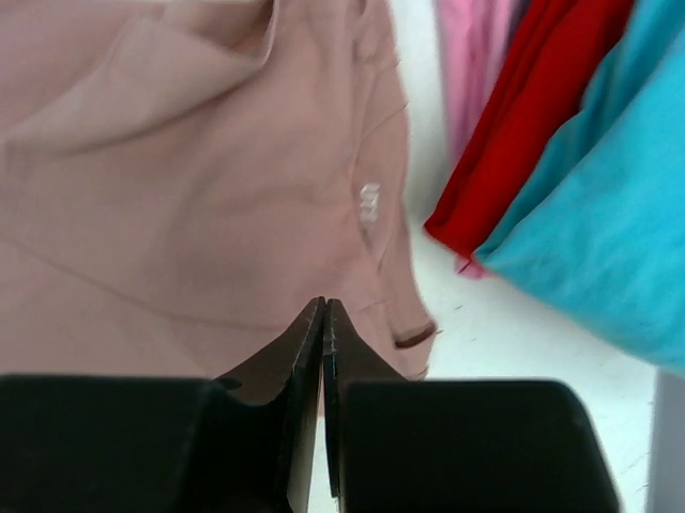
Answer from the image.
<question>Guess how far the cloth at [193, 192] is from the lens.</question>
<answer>Approx. 0.213 m</answer>
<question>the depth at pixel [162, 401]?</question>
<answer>Approx. 0.033 m</answer>
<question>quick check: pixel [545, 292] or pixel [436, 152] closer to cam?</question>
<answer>Pixel [545, 292]</answer>
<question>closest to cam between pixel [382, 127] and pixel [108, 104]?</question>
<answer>Pixel [108, 104]</answer>
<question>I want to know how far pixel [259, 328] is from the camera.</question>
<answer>Approx. 0.250 m</answer>
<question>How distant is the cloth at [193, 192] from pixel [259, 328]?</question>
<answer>Approx. 0.088 m</answer>
